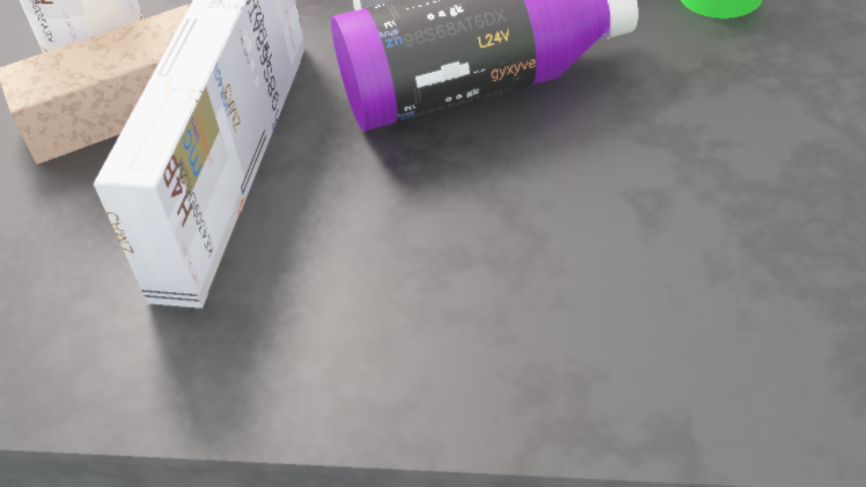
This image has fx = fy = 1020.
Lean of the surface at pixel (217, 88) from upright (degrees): 0 degrees
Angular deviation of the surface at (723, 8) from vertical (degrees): 0 degrees
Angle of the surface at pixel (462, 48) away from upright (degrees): 35 degrees
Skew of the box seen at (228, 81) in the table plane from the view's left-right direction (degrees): 81 degrees
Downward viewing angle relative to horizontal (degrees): 48 degrees
